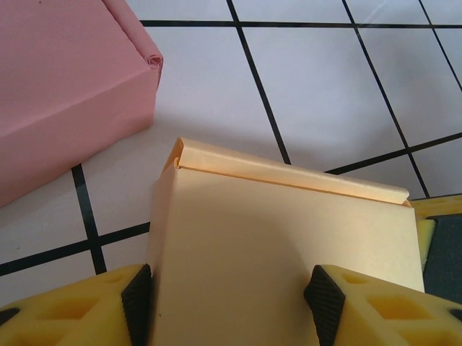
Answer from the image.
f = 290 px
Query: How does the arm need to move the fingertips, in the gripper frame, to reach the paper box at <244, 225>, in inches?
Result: Right: 0.1 in, then up: 0.7 in, then forward: 0.2 in.
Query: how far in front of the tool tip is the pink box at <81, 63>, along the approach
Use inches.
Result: 0.9 in.
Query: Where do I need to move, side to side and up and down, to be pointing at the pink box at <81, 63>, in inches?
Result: Left: 1.8 in, then up: 2.5 in.
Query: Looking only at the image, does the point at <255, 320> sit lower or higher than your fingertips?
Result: Lower.
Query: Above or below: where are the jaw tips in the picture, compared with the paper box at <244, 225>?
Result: Below.
